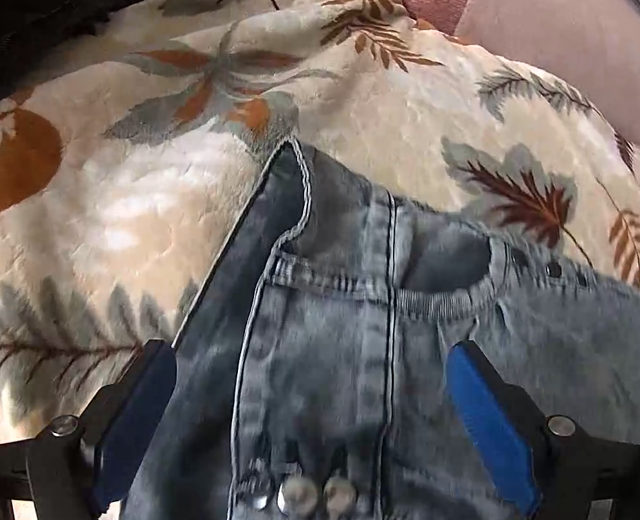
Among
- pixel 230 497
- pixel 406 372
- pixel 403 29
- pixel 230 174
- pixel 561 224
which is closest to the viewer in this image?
pixel 230 497

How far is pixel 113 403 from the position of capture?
78mm

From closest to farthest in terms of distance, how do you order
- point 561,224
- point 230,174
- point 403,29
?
point 230,174 < point 561,224 < point 403,29

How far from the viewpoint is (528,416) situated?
7.5 cm

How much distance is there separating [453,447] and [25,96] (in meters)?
0.295

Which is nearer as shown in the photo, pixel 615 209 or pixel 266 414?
pixel 266 414

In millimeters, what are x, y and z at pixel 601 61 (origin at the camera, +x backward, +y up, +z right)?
(-374, 254, 377)

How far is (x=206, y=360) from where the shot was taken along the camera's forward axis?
0.536 feet

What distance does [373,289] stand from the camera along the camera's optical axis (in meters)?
0.194

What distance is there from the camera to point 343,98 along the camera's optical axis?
0.893ft

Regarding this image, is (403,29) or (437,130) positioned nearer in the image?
(437,130)

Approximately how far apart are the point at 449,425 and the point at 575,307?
0.148m

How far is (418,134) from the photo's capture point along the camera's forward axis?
0.285 metres

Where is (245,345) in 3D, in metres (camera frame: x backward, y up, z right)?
(-0.166, -0.037, -0.032)

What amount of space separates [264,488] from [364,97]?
0.874 ft

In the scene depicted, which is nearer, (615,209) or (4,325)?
(4,325)

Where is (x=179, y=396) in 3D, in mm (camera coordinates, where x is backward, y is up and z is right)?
(-154, -59, -59)

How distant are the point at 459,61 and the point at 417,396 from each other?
345 mm

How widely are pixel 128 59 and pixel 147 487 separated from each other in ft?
0.787

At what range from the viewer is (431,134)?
0.948 ft

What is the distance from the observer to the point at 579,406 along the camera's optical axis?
0.612 feet

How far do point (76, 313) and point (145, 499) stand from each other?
9.4 centimetres

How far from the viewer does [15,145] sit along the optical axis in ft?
0.538
